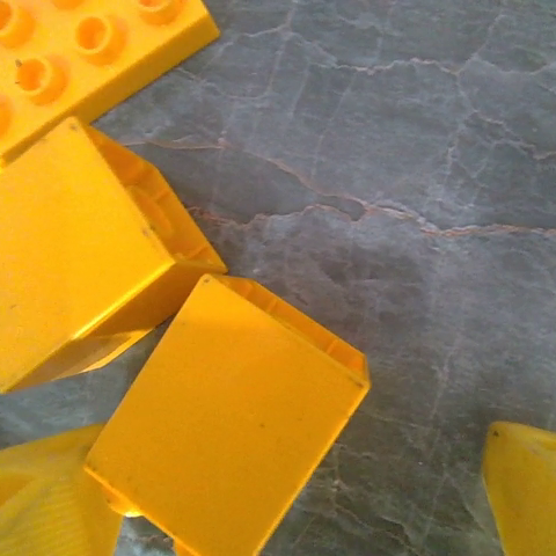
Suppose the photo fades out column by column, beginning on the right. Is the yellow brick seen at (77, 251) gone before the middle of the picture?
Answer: no
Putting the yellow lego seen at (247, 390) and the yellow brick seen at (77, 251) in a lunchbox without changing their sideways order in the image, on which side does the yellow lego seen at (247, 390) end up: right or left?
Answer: right
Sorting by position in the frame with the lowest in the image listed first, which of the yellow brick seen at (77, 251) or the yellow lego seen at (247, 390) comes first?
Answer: the yellow lego
